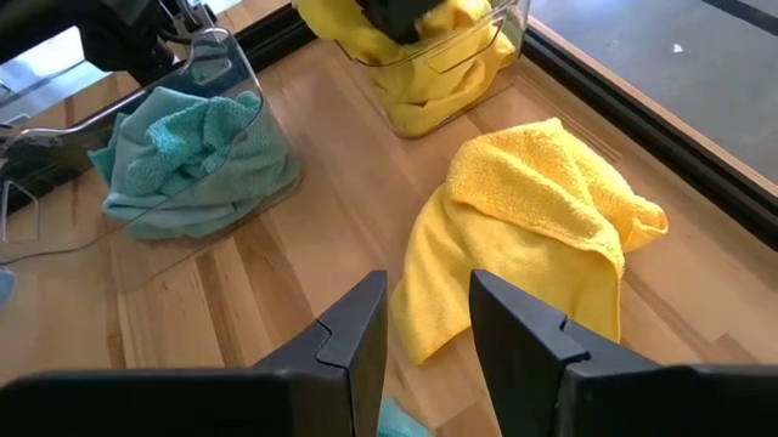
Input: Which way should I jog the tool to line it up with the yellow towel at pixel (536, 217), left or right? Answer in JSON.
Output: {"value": "right"}
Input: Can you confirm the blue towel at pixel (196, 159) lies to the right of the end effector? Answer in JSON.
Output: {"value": false}
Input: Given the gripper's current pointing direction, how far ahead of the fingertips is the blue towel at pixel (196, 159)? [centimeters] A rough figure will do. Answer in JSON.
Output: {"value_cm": 25}
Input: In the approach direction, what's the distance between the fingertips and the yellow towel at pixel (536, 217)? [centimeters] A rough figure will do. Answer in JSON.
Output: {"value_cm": 19}
